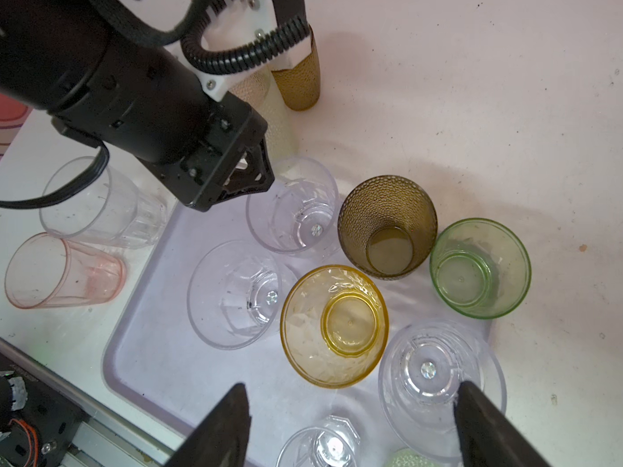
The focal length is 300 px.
how far is the low bright green tumbler at <479, 256> away from the gripper tips
Answer in a sentence.

The Euclidean distance from the gripper fingertips to the low bright green tumbler at <479, 256> is 9.5 inches.

How much farther forward along the gripper's axis is the tray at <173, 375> than the fingertips? Answer in a sentence.

In the gripper's forward direction, the gap from the tips to the tray measures 6.5 inches.

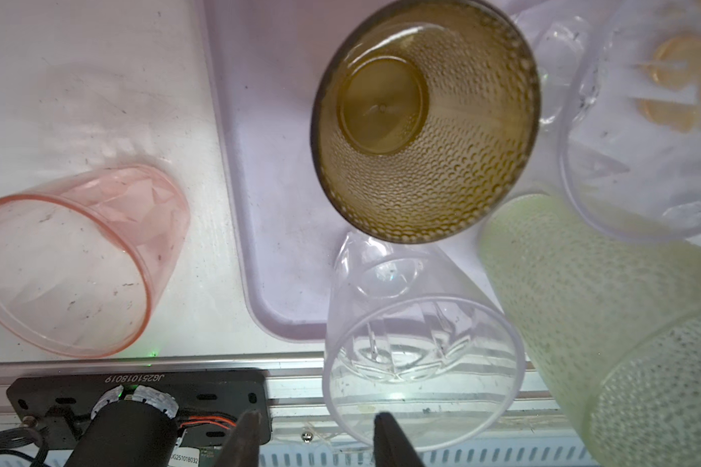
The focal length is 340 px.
how far is the pale green dimpled tumbler at <658, 332> away from the gripper tips
Answer in a sentence.

The Euclidean distance from the gripper fingertips to the pale green dimpled tumbler at <658, 332> is 4.1 inches.

